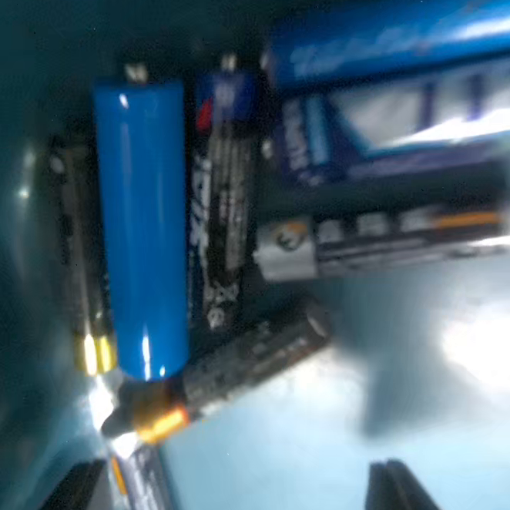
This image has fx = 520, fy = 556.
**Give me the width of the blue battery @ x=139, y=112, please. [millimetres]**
13mm

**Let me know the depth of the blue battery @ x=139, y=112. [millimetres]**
75mm

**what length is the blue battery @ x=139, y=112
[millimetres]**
47mm

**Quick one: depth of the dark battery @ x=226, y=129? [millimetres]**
78mm

